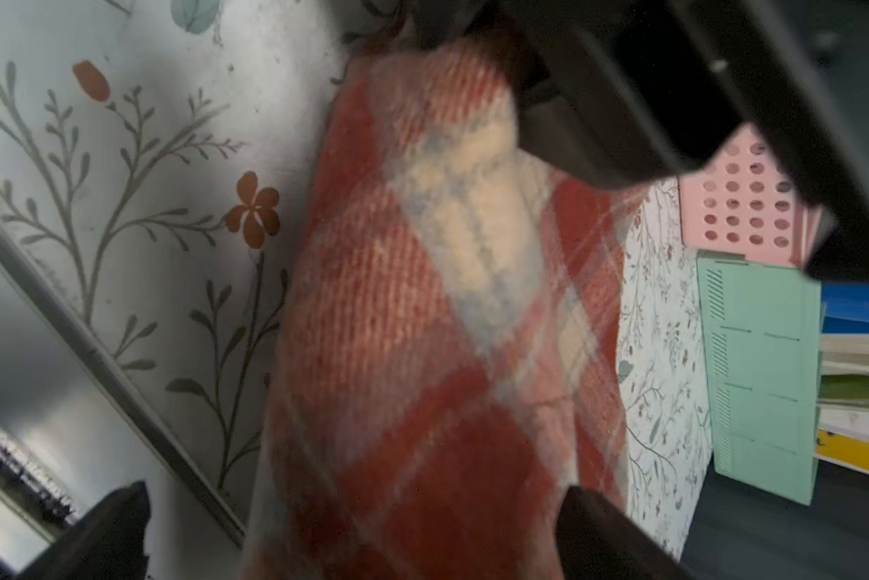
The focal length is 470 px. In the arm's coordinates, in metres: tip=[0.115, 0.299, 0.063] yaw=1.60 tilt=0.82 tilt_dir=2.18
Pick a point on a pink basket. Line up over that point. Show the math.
Pink basket: at (743, 214)
Going straight down, the gripper lands at: (368, 516)
Error right in the picture ≈ 0.439 m
Error up in the picture ≈ 0.061 m
Picture right, in the arm's axes = (cos(yaw), sin(yaw)) = (cos(1.60), sin(1.60)) = (-0.029, 1.000)
Picture up, in the arm's axes = (-sin(yaw), cos(yaw)) = (-1.000, -0.029)
Move = error right × picture right + error up × picture up = 0.439 × (-0.029, 1.000) + 0.061 × (-1.000, -0.029) = (-0.074, 0.437) m
Goal = tip + move = (0.115, 0.299) + (-0.074, 0.437) = (0.041, 0.736) m
Length of the move = √((-0.074)² + 0.437²) = 0.443 m
Lined up before moving (within 0.02 m)? 0.443 ≥ 0.02, so no
